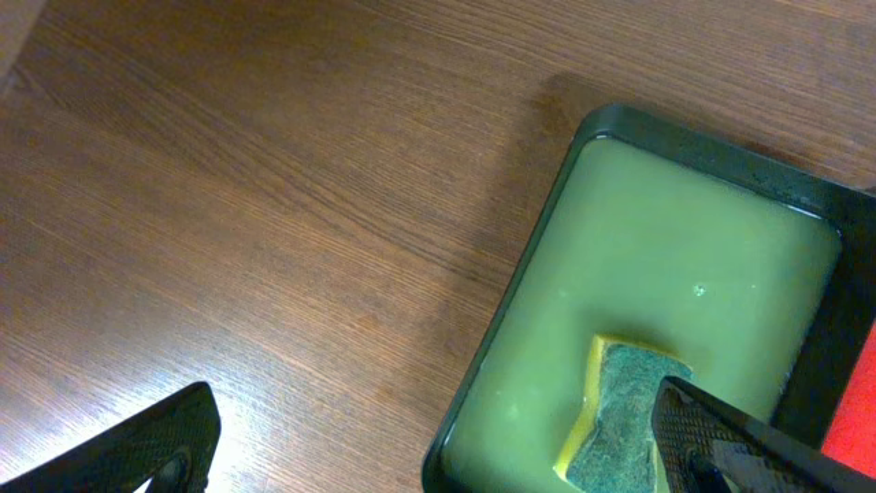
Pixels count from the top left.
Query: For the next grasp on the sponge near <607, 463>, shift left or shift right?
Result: The sponge near <607, 463> lies to the gripper's right.
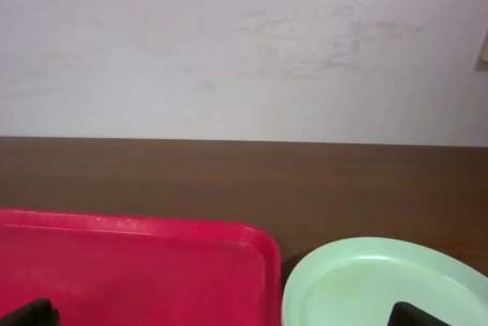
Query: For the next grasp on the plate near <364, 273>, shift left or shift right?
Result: The plate near <364, 273> lies to the gripper's right.
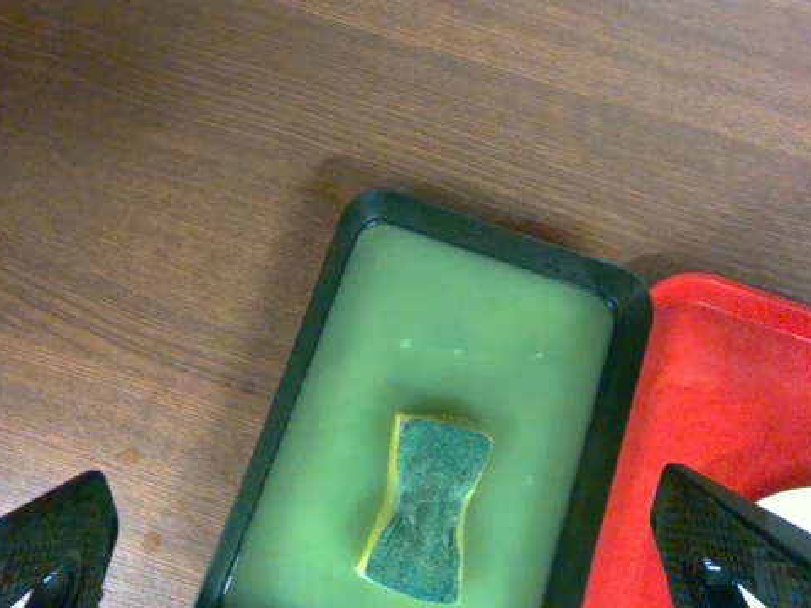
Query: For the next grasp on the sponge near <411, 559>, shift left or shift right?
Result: The sponge near <411, 559> lies to the gripper's right.
